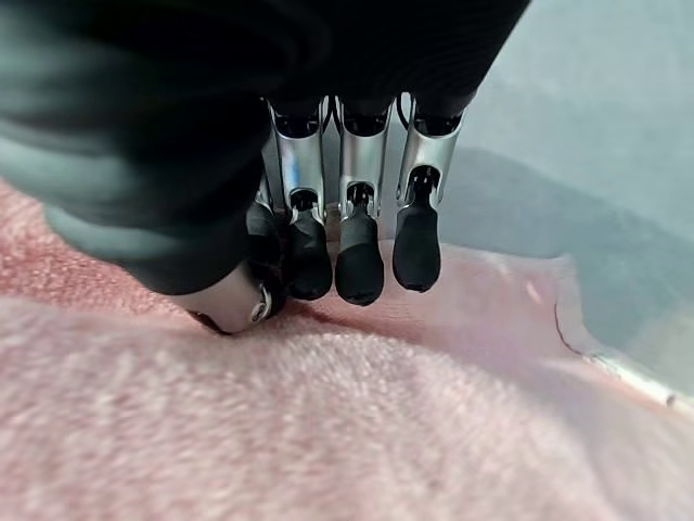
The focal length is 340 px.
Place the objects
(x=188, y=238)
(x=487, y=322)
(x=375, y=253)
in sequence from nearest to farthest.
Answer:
1. (x=188, y=238)
2. (x=375, y=253)
3. (x=487, y=322)

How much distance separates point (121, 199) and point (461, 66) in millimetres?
74

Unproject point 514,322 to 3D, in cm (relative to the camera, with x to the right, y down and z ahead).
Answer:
(8.9, 2.2, 16.7)

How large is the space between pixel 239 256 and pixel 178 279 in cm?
1.6

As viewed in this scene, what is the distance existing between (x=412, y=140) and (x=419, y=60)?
0.050 metres

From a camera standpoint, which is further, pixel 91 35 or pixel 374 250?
pixel 374 250

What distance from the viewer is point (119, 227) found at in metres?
0.075

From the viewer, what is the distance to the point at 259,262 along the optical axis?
10.4cm

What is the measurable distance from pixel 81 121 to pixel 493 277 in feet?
0.568

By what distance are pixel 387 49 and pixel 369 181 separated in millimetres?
61

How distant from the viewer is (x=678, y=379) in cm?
15.1

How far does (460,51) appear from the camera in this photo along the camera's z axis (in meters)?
0.070

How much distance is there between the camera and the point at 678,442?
139 mm

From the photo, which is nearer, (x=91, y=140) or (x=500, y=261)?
(x=91, y=140)

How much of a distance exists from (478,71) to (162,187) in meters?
0.073

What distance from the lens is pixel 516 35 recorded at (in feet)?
0.567

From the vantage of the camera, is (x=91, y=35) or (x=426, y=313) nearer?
(x=91, y=35)

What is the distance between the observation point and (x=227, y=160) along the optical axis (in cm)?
6.6

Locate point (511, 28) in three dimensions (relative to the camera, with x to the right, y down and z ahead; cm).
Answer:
(3.5, -4.8, 6.6)

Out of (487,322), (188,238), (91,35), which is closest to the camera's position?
(91,35)

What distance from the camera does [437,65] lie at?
70 millimetres

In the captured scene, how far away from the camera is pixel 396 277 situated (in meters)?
0.121

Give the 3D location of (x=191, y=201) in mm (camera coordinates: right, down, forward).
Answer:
(-26, -14, 65)
